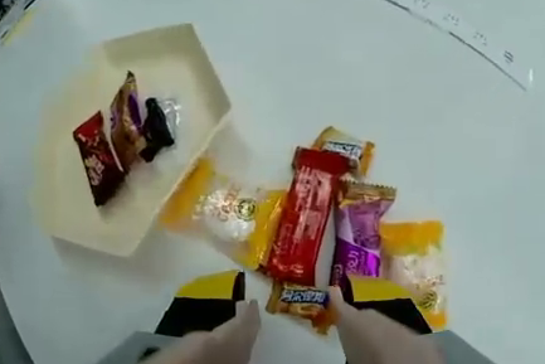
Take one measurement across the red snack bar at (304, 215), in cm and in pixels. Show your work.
Physical span ≈ 2.6 cm
Endpoints: (283, 210), (326, 221)
Apparent span = √((326 - 283)² + (221 - 210)²) = 44 px
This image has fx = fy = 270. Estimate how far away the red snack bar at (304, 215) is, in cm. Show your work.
Distance = focal length · physical span / apparent span = 270 · 2.6 / 44 = 16.0 cm
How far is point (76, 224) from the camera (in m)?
0.16
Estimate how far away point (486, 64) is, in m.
0.22
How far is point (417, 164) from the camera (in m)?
0.18
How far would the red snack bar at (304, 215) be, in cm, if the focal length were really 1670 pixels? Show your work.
Distance = focal length · physical span / apparent span = 1670 · 2.6 / 44 = 98.7 cm
